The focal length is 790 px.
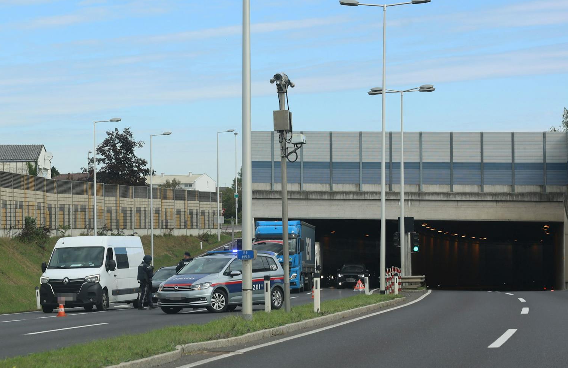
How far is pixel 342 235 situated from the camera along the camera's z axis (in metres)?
66.3

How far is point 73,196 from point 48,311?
34991 millimetres

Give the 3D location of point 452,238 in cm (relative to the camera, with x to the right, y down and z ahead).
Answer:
(1638, 533, 7640)

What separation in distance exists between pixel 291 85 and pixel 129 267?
1113 cm

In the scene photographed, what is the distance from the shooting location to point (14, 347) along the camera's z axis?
43.9ft

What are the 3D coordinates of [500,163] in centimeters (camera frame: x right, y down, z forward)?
(1372, -132, 4973)

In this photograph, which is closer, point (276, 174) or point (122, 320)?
point (122, 320)

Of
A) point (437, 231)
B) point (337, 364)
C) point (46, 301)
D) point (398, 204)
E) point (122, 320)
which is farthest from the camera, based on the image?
point (437, 231)

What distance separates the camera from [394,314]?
19559 mm

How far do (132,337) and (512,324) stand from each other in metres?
8.18

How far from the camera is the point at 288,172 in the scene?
50.4m

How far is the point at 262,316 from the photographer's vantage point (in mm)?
15746

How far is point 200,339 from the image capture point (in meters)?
12.1

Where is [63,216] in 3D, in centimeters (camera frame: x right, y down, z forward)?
(-1599, 238, 5723)

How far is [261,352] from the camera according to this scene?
11.6 m

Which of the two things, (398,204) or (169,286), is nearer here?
(169,286)

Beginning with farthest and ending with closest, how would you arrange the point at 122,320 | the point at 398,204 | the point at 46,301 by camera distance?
the point at 398,204 → the point at 46,301 → the point at 122,320

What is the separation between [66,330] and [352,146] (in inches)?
1399

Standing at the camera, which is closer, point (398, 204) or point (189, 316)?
point (189, 316)

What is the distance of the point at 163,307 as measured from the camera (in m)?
22.1

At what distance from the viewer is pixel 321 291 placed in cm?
3928

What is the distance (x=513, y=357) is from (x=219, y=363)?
397 centimetres

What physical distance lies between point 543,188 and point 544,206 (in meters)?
1.61
